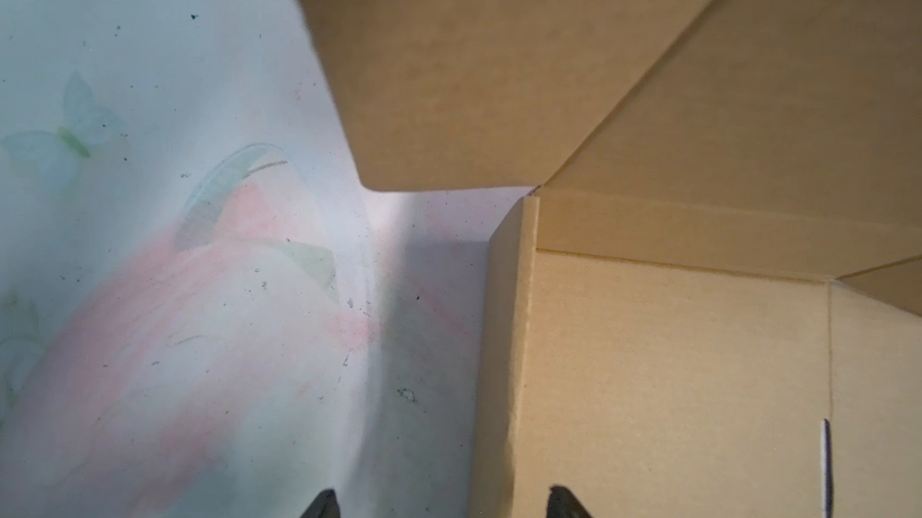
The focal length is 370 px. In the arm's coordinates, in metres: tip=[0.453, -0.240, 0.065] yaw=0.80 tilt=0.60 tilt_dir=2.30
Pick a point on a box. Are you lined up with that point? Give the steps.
Box: at (727, 91)
Where the gripper would land if it went straight down: (430, 447)
Error right in the picture ≈ 0.044 m
Error up in the picture ≈ 0.075 m
Picture right, in the arm's axes = (cos(yaw), sin(yaw)) = (cos(0.80), sin(0.80)) = (0.697, 0.717)
Picture up, in the arm's axes = (-sin(yaw), cos(yaw)) = (-0.717, 0.697)
Move = error right × picture right + error up × picture up = 0.044 × (0.697, 0.717) + 0.075 × (-0.717, 0.697) = (-0.023, 0.084) m
New position = tip + move = (0.453, -0.240) + (-0.023, 0.084) = (0.430, -0.156) m
Distance to move = √((-0.023)² + 0.084²) = 0.087 m
Lined up (within 0.02 m)? 0.087 ≥ 0.02, so no
